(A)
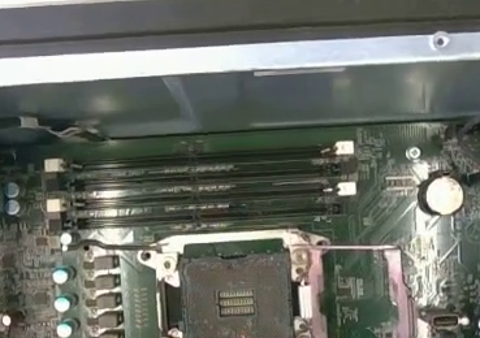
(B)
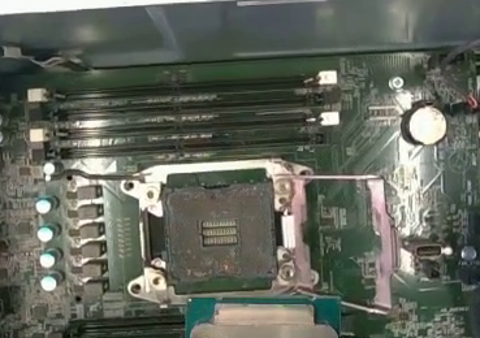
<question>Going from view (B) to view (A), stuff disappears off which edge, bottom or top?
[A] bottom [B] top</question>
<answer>[A]</answer>
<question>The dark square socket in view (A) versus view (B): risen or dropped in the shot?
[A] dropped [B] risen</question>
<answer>[A]</answer>
